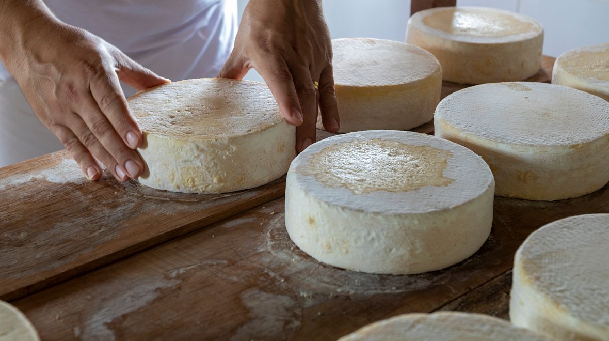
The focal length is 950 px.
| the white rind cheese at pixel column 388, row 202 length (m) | 0.163 |
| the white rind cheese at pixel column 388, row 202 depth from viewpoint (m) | 0.739 |
